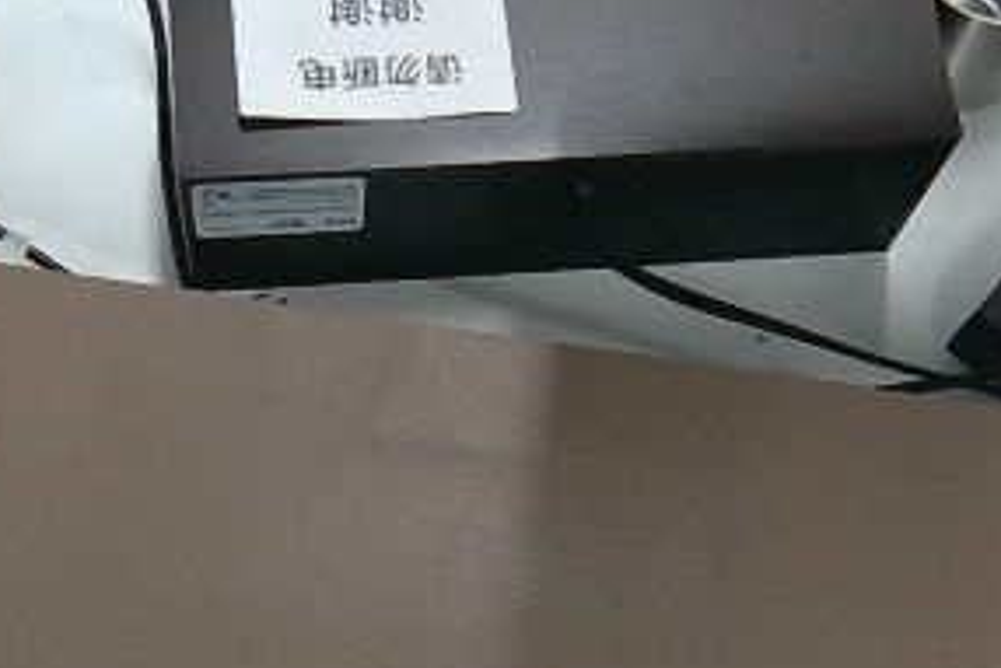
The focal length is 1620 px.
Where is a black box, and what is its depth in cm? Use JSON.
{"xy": [743, 89], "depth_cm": 47.2}
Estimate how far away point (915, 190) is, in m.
0.49
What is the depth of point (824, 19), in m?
0.48
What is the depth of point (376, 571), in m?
0.38
